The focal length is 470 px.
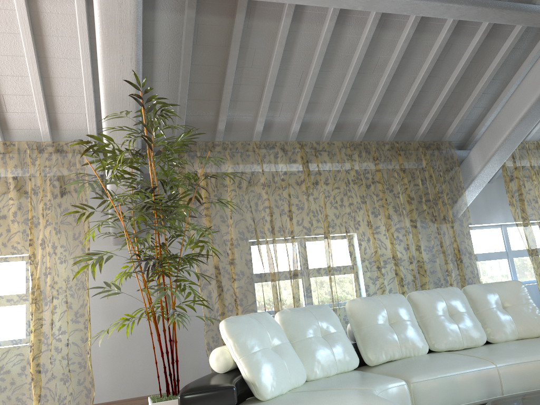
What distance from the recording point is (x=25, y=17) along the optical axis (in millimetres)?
3622

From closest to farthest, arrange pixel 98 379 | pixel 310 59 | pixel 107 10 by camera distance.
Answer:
1. pixel 107 10
2. pixel 310 59
3. pixel 98 379

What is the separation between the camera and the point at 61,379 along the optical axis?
1006 centimetres

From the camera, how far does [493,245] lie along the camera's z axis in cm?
700

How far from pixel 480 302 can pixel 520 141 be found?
9.81 feet

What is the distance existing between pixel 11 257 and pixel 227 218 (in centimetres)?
502

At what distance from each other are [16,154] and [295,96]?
29.2 feet

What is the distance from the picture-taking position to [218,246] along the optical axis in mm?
10809

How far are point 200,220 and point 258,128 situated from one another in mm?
6223

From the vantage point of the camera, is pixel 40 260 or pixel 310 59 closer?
pixel 310 59

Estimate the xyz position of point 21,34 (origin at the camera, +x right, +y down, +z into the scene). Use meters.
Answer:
(-1.97, -1.34, 3.72)

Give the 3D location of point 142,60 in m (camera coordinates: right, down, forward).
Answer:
(-1.15, -1.28, 4.21)

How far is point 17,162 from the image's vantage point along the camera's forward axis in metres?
11.1

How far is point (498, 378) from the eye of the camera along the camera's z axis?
8.53ft

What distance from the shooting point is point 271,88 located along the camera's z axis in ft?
15.5

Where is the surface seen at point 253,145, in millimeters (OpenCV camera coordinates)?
(-390, -1331, 10983)

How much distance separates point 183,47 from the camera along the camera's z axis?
4.14 meters

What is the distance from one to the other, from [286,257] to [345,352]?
7.77m

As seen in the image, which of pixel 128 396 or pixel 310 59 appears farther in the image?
pixel 128 396

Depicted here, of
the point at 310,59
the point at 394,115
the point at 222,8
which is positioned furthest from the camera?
the point at 394,115

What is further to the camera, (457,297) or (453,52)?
(453,52)

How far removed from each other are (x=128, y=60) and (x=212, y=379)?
248 centimetres

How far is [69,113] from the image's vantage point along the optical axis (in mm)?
4468
